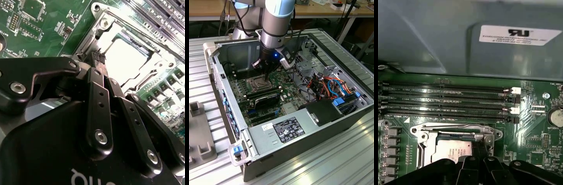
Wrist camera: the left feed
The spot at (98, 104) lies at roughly 89 mm from the camera.
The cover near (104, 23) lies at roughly 133 mm from the camera.
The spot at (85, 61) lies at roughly 154 mm from the camera.
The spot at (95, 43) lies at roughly 143 mm from the camera.
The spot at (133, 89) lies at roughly 180 mm from the camera.
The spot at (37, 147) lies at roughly 59 mm from the camera.
